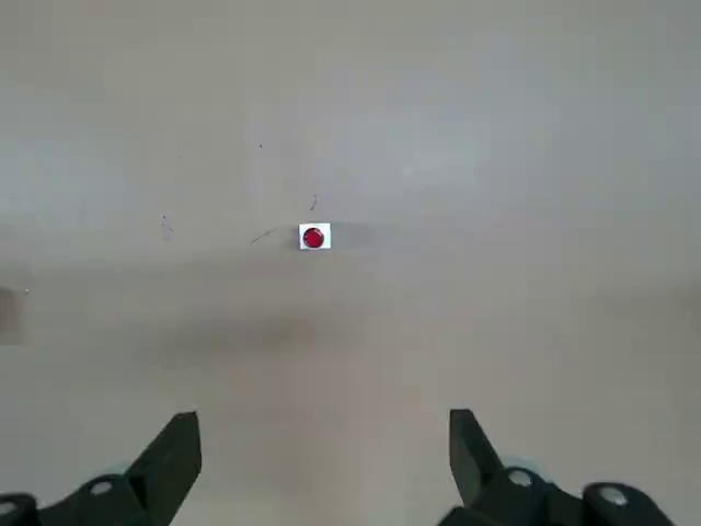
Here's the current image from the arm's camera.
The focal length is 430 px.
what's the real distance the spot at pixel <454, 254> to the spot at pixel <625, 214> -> The vector from the spot at pixel <454, 254> to the spot at pixel <625, 214> has a length of 9.2 inches.
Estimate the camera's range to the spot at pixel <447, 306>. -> The z-distance from the camera to the spot at pixel <447, 306> is 22.6 inches.
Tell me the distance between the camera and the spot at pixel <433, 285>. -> Relative to the camera, the spot at pixel <433, 285> sits at a depth of 22.4 inches.
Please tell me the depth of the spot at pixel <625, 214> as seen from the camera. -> The spot at pixel <625, 214> lies at roughly 22.0 inches from the camera.
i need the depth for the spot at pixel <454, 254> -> Seen from the camera, the spot at pixel <454, 254> lies at a depth of 22.1 inches.
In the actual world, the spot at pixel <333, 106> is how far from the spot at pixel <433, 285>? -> Going straight from the spot at pixel <333, 106> to the spot at pixel <433, 285> covers 10.4 inches.
